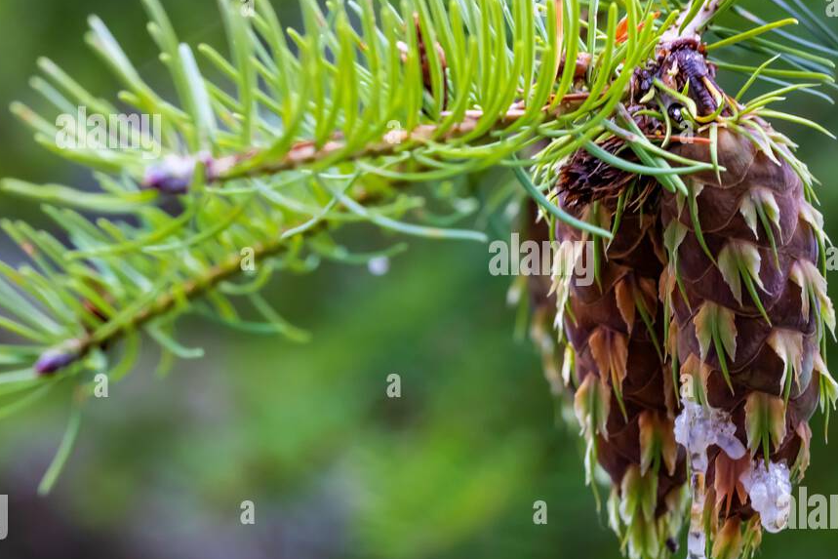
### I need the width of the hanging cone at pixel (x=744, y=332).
25 mm

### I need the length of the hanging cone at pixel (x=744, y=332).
66 mm

